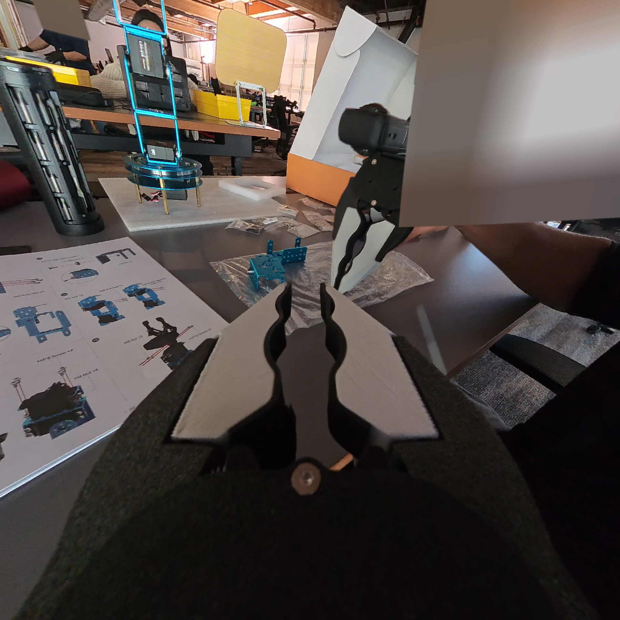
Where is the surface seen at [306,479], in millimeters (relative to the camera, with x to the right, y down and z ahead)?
(-1, 34, 53)

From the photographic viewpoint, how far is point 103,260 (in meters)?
0.327

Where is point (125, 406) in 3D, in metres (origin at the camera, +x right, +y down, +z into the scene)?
(-0.133, 0.069, 0.188)

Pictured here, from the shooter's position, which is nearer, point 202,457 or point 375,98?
point 202,457

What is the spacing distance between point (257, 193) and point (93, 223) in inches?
12.51

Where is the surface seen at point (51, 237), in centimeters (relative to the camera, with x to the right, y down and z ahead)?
(-34.7, -9.8, 35.0)

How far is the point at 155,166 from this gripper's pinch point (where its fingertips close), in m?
0.419

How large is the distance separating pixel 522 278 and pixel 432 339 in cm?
19.3

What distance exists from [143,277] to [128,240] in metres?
0.109

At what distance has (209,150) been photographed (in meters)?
1.250

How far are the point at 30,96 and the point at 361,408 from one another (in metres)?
0.451

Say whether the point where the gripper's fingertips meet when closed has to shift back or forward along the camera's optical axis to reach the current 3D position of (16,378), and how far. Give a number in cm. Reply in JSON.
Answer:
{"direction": "forward", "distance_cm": 3.7}

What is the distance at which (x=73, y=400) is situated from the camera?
0.603 feet

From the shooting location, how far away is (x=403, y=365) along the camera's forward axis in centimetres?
8.3

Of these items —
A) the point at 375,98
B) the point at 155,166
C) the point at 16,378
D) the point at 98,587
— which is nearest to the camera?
the point at 98,587

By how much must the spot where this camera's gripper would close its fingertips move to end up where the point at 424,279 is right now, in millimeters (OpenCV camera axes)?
(183, -34, 264)

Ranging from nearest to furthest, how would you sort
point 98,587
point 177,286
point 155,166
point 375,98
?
point 98,587 < point 177,286 < point 155,166 < point 375,98

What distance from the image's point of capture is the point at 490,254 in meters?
0.380

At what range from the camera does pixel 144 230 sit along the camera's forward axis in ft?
1.331

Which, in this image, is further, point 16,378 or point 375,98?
point 375,98

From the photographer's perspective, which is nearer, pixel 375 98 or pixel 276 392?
pixel 276 392

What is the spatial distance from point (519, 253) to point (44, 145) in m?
0.608

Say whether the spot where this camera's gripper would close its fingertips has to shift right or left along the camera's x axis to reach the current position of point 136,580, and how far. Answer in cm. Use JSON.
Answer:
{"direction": "left", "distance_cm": 2.6}

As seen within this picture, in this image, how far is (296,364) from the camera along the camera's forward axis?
0.245 m

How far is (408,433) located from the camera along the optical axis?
64mm

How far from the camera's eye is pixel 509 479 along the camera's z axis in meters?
0.055

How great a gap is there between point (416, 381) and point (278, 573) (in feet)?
0.182
